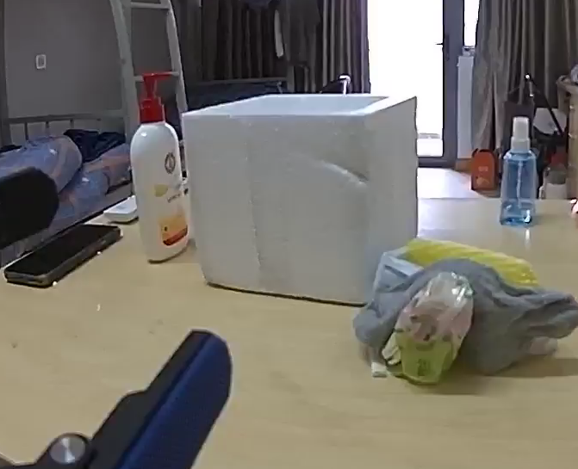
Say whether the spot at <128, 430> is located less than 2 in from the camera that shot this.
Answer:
No
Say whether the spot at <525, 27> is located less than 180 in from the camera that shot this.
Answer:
Yes
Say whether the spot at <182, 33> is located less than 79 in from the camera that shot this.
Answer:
No
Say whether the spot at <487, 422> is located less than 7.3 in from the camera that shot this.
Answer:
No
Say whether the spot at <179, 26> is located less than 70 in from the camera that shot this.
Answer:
No
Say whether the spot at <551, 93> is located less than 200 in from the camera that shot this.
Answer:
Yes
